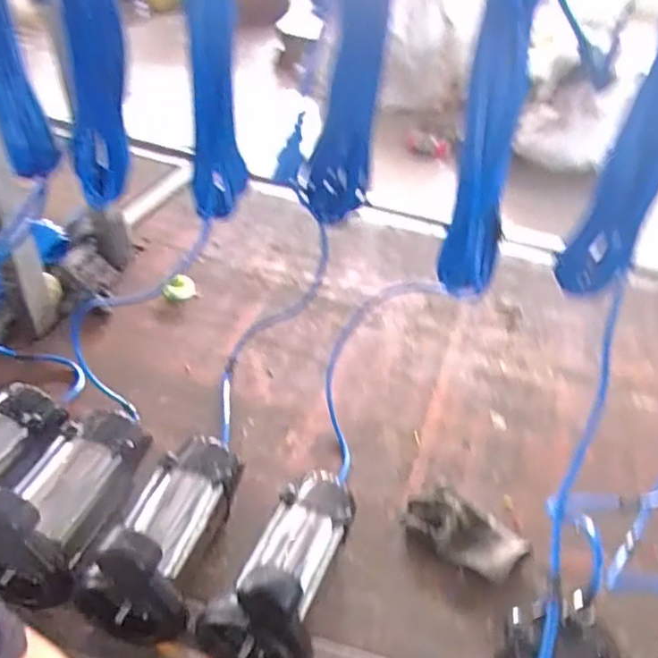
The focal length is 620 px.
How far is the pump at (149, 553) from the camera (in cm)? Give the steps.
Edge pixels: (196, 436), (122, 640)
Real size ≈ 24.8 cm
Size in the image = √((196 - 122)² + (640 - 436)²) = 217 px
Distance from the camera = focal length · real size / size in the image = 620 · 24.8 / 217 = 70.9 cm
